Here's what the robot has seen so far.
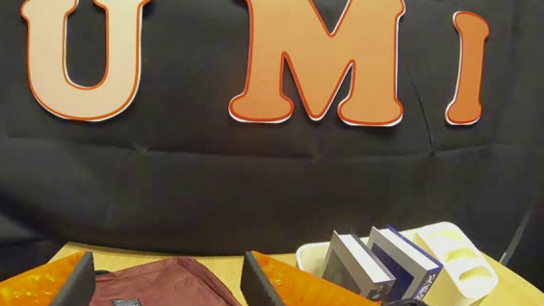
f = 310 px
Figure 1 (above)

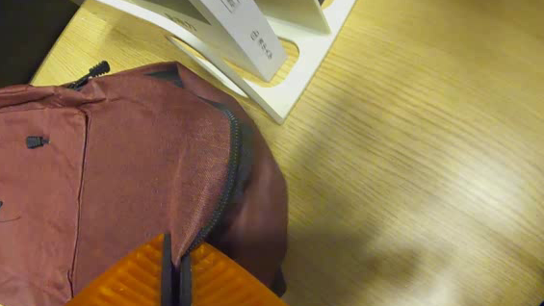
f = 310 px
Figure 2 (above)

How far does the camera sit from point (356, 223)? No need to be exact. about 215 mm
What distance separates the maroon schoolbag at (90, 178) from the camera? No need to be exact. about 232 mm
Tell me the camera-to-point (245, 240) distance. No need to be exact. about 168 mm
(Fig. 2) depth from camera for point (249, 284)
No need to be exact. about 107 mm
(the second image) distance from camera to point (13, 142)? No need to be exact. about 255 mm
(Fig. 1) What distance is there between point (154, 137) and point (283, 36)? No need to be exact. about 353 mm
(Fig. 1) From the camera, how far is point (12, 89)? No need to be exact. about 500 mm
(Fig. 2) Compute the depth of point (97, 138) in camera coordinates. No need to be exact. about 235 mm
